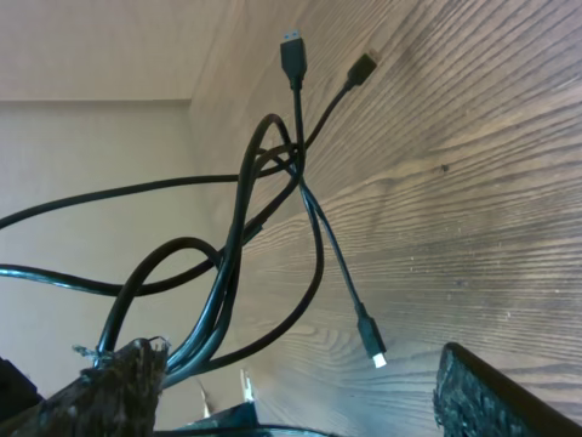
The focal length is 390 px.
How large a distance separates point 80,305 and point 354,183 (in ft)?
2.446

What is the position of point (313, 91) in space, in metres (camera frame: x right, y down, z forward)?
(0.026, -0.147, 0.454)

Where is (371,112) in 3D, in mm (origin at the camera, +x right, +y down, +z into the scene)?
(77, -100, 369)

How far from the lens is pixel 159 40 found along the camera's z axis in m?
0.721

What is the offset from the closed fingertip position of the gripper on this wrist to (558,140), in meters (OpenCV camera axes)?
(0.153, -0.080, 0.128)

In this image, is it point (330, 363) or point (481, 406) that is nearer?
point (481, 406)

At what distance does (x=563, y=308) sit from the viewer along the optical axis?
23.8 cm

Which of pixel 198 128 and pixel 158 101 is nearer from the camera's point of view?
pixel 198 128

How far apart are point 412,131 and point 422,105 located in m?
0.024

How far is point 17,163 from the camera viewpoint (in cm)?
89.1

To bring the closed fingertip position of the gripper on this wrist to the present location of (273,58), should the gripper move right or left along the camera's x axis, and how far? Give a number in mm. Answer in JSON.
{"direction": "left", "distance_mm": 26}

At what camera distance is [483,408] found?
71 millimetres

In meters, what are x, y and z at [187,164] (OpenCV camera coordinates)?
(-0.266, -0.140, 1.025)

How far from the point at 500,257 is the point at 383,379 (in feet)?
0.726

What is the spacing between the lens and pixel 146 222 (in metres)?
0.965

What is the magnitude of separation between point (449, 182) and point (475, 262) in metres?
0.064

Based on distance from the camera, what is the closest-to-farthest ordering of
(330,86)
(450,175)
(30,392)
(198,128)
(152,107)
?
(30,392) < (450,175) < (330,86) < (198,128) < (152,107)

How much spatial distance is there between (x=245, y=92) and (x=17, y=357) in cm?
71.7

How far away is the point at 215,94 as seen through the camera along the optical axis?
2.578 feet

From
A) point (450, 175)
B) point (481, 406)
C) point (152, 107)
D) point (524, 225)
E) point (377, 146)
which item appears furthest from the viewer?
point (152, 107)

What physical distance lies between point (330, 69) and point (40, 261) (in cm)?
78.4

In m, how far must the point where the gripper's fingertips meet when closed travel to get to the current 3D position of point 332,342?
0.452

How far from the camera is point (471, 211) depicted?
28.7 centimetres

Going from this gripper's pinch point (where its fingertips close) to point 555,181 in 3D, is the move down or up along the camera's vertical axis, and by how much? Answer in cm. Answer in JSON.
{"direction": "up", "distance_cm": 5.7}

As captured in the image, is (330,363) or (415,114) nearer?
(415,114)

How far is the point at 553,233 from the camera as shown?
9.27 inches

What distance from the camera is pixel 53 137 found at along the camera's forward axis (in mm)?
925
